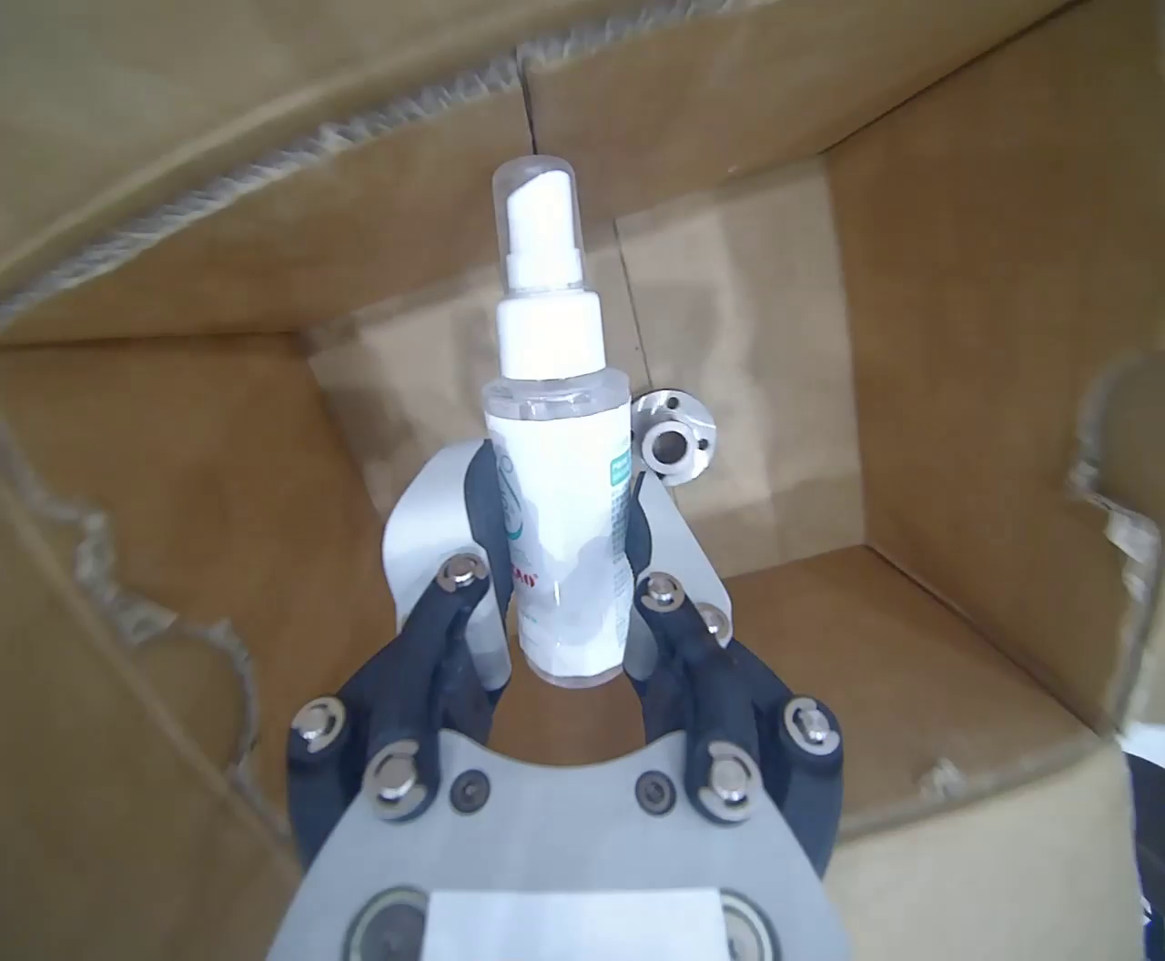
Pushing the round metal flange at (x=673, y=429) to the white spray bottle at (x=556, y=409) moves it, in depth from the camera, closer
If the brown cardboard box at (x=916, y=325) were picked up and set down at the round metal flange at (x=673, y=429), it would have traveled across the image to the left.
If the white spray bottle at (x=556, y=409) were picked up and set down at the brown cardboard box at (x=916, y=325), it would have traveled across the image to the right.
Pushing the white spray bottle at (x=556, y=409) to the brown cardboard box at (x=916, y=325) moves it, in depth from the camera, farther
